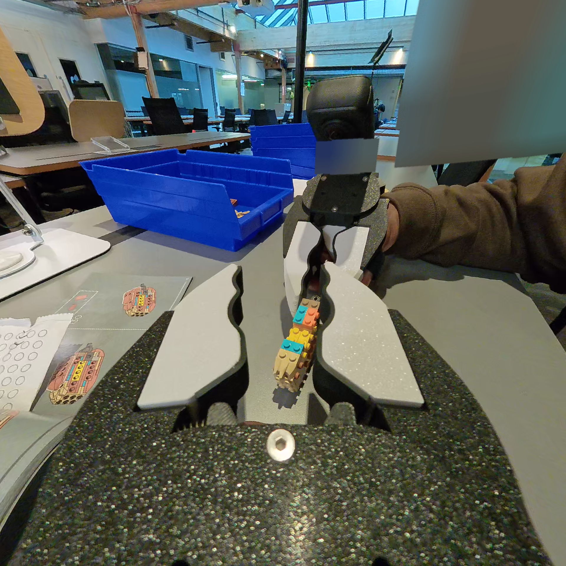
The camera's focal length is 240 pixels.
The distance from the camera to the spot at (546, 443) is 6.3 in.
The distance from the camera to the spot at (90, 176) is 15.3 in.
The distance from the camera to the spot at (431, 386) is 2.6 in.
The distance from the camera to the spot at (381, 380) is 2.6 in.
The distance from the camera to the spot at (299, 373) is 6.6 in.
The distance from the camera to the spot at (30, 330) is 7.5 in.
